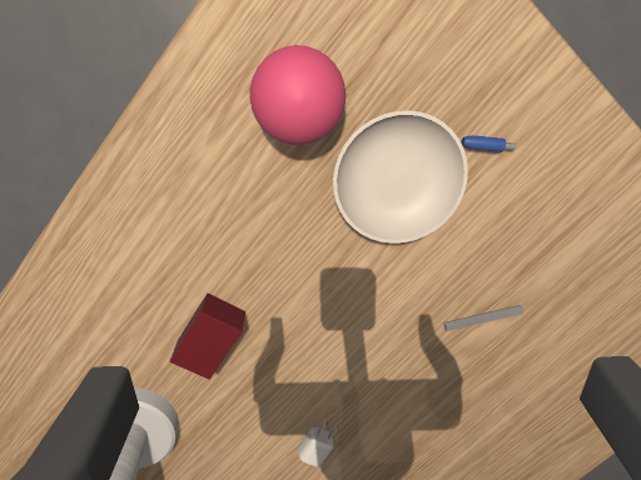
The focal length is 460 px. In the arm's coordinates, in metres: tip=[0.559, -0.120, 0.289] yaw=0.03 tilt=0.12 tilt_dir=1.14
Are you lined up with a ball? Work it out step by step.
Ball: at (297, 95)
Going straight down, the gripper lands at: (307, 142)
Offset right in the image ≈ -0.008 m
Offset up in the image ≈ 0.042 m
Image right, in the arm's axes = (cos(yaw), sin(yaw)) = (cos(0.03), sin(0.03)) = (1.000, 0.030)
Image up, in the arm's axes = (-sin(yaw), cos(yaw)) = (-0.030, 1.000)
Move = offset right × image right + offset up × image up = -0.008 × (1.000, 0.030) + 0.042 × (-0.030, 1.000) = (-0.009, 0.042) m
Target = tip + move = (0.559, -0.120) + (-0.009, 0.042) = (0.550, -0.078) m
Distance to move = √((-0.009)² + 0.042²) = 0.043 m
Lined up (within 0.02 m)? 0.043 ≥ 0.02, so no
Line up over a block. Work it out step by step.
Block: at (208, 336)
Going straight down, the gripper lands at: (307, 142)
Offset right in the image ≈ -0.089 m
Offset up in the image ≈ -0.157 m
Image right, in the arm's axes = (cos(yaw), sin(yaw)) = (cos(0.03), sin(0.03)) = (1.000, 0.030)
Image up, in the arm's axes = (-sin(yaw), cos(yaw)) = (-0.030, 1.000)
Move = offset right × image right + offset up × image up = -0.089 × (1.000, 0.030) + (-0.157) × (-0.030, 1.000) = (-0.084, -0.160) m
Target = tip + move = (0.559, -0.120) + (-0.084, -0.160) = (0.475, -0.280) m
Distance to move = √((-0.084)² + (-0.160)²) = 0.181 m
Lined up to begin with (within 0.02 m)? 0.181 ≥ 0.02, so no
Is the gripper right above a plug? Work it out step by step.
Plug: at (487, 144)
Going straight down, the gripper lands at: (307, 142)
Offset right in the image ≈ 0.144 m
Offset up in the image ≈ -0.003 m
Image right, in the arm's axes = (cos(yaw), sin(yaw)) = (cos(0.03), sin(0.03)) = (1.000, 0.030)
Image up, in the arm's axes = (-sin(yaw), cos(yaw)) = (-0.030, 1.000)
Move = offset right × image right + offset up × image up = 0.144 × (1.000, 0.030) + (-0.003) × (-0.030, 1.000) = (0.144, 0.001) m
Target = tip + move = (0.559, -0.120) + (0.144, 0.001) = (0.703, -0.119) m
Distance to move = √(0.144² + 0.001²) = 0.144 m
Lined up (within 0.02 m)? 0.144 ≥ 0.02, so no
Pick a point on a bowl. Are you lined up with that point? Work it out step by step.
Bowl: at (399, 176)
Going straight down, the gripper lands at: (307, 142)
Offset right in the image ≈ 0.076 m
Offset up in the image ≈ -0.030 m
Image right, in the arm's axes = (cos(yaw), sin(yaw)) = (cos(0.03), sin(0.03)) = (1.000, 0.030)
Image up, in the arm's axes = (-sin(yaw), cos(yaw)) = (-0.030, 1.000)
Move = offset right × image right + offset up × image up = 0.076 × (1.000, 0.030) + (-0.030) × (-0.030, 1.000) = (0.077, -0.028) m
Target = tip + move = (0.559, -0.120) + (0.077, -0.028) = (0.636, -0.148) m
Distance to move = √(0.077² + (-0.028)²) = 0.082 m
Lined up (within 0.02 m)? 0.082 ≥ 0.02, so no
